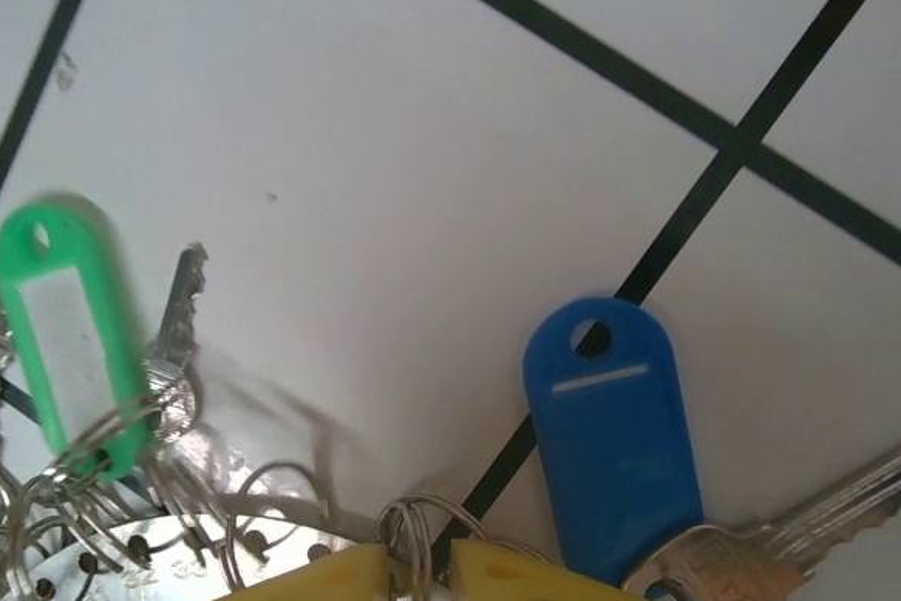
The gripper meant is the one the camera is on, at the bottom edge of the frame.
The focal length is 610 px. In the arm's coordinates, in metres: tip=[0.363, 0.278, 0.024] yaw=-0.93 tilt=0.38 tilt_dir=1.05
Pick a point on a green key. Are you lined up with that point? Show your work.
Green key: at (59, 334)
Where the gripper would land: (427, 546)
Error right in the image ~ -0.064 m
Error up in the image ~ 0.036 m
Image right, in the arm's axes = (cos(yaw), sin(yaw)) = (cos(-0.93), sin(-0.93)) = (0.598, -0.802)
Image up, in the arm's axes = (-sin(yaw), cos(yaw)) = (0.802, 0.598)
Move = error right * image right + error up * image up = -0.064 * (0.598, -0.802) + 0.036 * (0.802, 0.598) = (-0.009, 0.073) m
Target = tip + move = (0.363, 0.278) + (-0.009, 0.073) = (0.354, 0.351) m
Length of the move = sqrt((-0.009)**2 + 0.073**2) = 0.074 m
Lined up (within 0.02 m)? 0.074 >= 0.02, so no
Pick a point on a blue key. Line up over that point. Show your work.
Blue key: at (605, 419)
Where the gripper would land: (427, 546)
Error right in the image ~ 0.028 m
Error up in the image ~ 0.023 m
Image right, in the arm's axes = (cos(yaw), sin(yaw)) = (cos(-0.93), sin(-0.93)) = (0.598, -0.802)
Image up, in the arm's axes = (-sin(yaw), cos(yaw)) = (0.802, 0.598)
Move = error right * image right + error up * image up = 0.028 * (0.598, -0.802) + 0.023 * (0.802, 0.598) = (0.035, -0.009) m
Target = tip + move = (0.363, 0.278) + (0.035, -0.009) = (0.398, 0.269) m
Length of the move = sqrt(0.035**2 + (-0.009)**2) = 0.036 m
Already lined up (within 0.02 m)? 0.036 >= 0.02, so no
